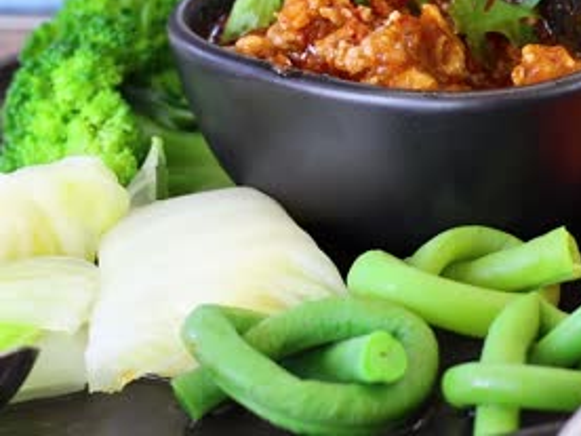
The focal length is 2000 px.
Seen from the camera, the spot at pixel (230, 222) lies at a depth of 40 cm.
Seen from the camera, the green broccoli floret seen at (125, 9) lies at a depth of 49 cm.
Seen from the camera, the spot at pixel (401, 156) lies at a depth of 39 cm.
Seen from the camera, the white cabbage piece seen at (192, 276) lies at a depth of 38 cm.
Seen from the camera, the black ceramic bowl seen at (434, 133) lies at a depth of 39 cm.
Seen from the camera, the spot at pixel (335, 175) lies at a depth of 40 cm.
